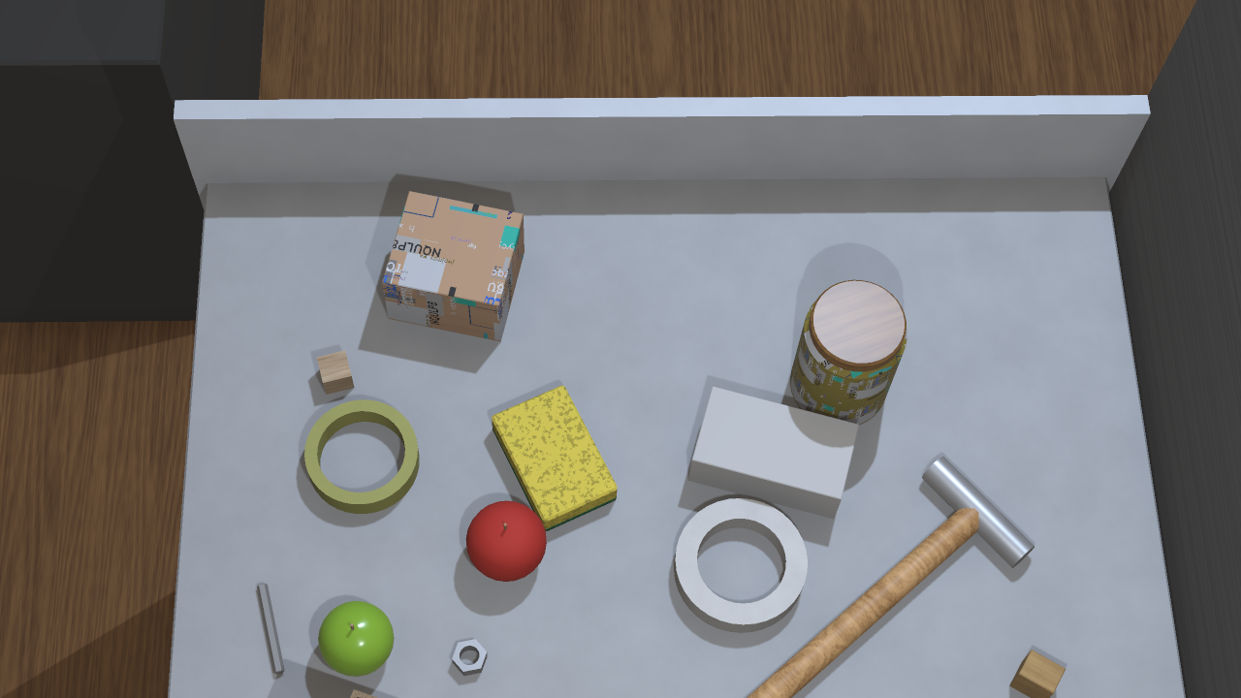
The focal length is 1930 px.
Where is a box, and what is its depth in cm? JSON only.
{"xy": [774, 452], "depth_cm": 165.4}
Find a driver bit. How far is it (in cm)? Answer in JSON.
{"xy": [270, 628], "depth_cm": 161.8}
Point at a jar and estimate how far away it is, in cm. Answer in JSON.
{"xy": [848, 351], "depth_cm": 160.5}
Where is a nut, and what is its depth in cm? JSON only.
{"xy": [469, 647], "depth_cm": 161.5}
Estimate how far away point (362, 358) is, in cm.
173.5
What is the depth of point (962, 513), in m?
1.664
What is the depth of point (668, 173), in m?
1.811
